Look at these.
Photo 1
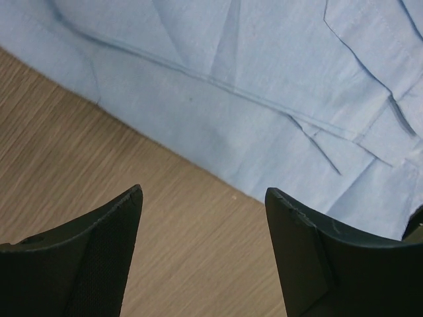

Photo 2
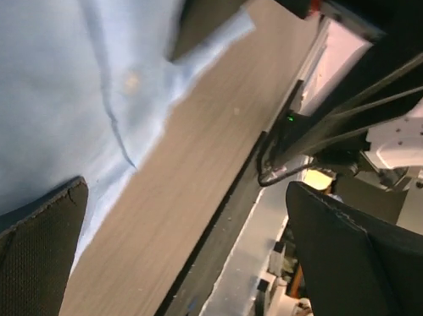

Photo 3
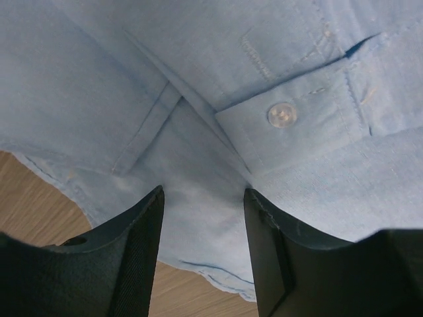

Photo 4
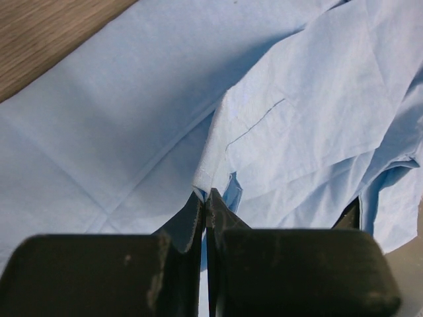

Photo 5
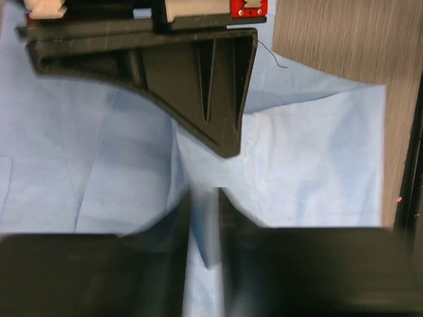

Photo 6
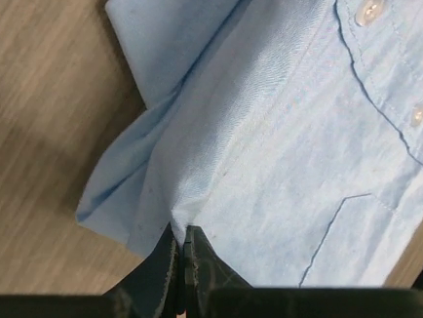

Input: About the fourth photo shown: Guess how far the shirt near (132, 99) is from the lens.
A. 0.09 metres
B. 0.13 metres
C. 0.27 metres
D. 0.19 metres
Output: D
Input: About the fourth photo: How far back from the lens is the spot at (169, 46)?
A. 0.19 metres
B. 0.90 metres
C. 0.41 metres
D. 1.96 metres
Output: A
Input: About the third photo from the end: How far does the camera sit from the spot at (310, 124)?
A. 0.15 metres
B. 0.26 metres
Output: B
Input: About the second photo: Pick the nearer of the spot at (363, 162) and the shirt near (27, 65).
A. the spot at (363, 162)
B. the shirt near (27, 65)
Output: B
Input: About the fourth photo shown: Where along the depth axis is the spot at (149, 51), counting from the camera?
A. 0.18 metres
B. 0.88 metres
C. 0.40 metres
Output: A
